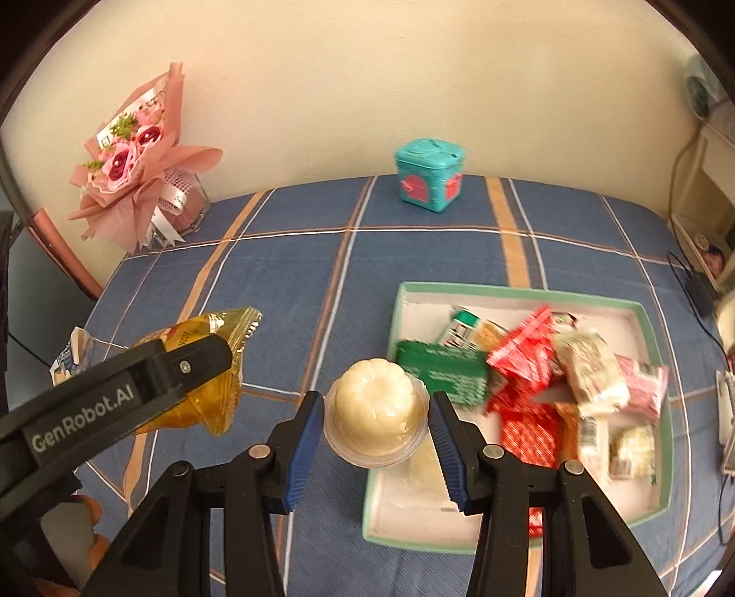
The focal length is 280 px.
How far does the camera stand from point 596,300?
23.4 cm

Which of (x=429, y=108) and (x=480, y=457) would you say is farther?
(x=429, y=108)

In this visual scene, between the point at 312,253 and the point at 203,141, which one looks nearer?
the point at 312,253

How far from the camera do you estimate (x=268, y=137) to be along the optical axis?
0.43 meters

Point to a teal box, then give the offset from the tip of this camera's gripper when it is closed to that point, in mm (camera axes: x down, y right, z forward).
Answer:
(429, 175), offset (-226, 71, 192)

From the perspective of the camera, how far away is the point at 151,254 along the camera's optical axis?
467mm

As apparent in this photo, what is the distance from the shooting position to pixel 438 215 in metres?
0.37

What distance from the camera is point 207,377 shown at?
106 mm

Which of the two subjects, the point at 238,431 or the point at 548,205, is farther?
the point at 548,205

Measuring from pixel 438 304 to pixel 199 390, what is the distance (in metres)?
0.23

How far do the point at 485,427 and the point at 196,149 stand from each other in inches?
21.42

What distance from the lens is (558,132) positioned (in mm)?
325

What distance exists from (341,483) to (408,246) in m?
0.27

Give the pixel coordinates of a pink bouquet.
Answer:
(133, 160)

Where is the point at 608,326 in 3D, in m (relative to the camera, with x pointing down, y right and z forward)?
(0.003, 0.267, 0.237)

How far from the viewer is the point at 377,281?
0.31 meters

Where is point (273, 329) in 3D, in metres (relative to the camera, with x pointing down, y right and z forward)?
(0.006, -0.112, 0.304)

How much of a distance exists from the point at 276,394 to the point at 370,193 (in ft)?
1.08

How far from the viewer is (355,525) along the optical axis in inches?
7.37
